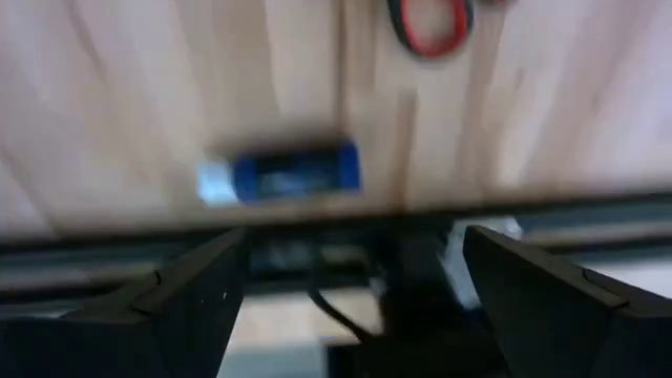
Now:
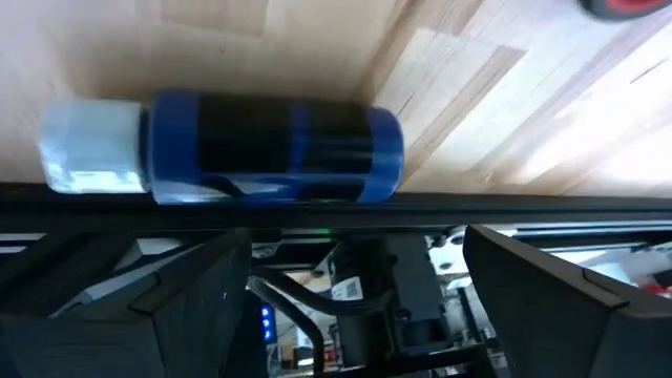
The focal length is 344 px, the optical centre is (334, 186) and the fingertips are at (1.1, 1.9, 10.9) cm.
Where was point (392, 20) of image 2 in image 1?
[335, 89]
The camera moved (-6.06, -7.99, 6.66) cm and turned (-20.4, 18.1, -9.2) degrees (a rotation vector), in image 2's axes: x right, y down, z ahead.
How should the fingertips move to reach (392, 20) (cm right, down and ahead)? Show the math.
Match in image 1: (335, 89)
Lens distortion: small
With the camera's turn undone = (335, 89) rotated by (20.4, -18.1, 9.2) degrees = (242, -83)
Shift in x = 242 - 392 = -150 px
Pixels from centre = 242 - 334 = -92 px
Depth = (focal length * move right - pixels from centre * move ahead) / shift = (344 * (-6.06) - (-92) * 6.66) / (-150) = (-2084.64 - (-612.72)) / (-150) = -1471.92 / (-150) = 9.8 cm
Right of the camera = (x - centre x) * depth / focal length = (392 - 334) * 9.8 / 344 = 1.7 cm
Down from the camera = (y - centre y) * depth / focal length = (20 - 186) * 9.8 / 344 = -4.7 cm
From the fingertips = (right, down, depth) - fingertips = (1.7, -4.7, 9.8) - (1.1, 1.9, 10.9) = (0.6, -6.6, -1.1) cm
If I closed now, would that point be between the fingertips? no
